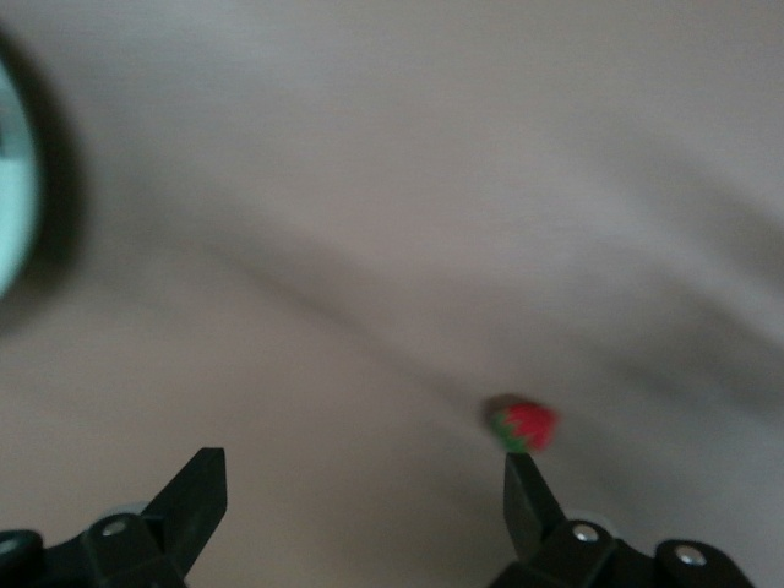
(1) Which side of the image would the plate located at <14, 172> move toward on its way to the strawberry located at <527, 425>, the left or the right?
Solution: Right
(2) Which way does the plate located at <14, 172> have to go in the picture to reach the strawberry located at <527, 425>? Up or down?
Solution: Down
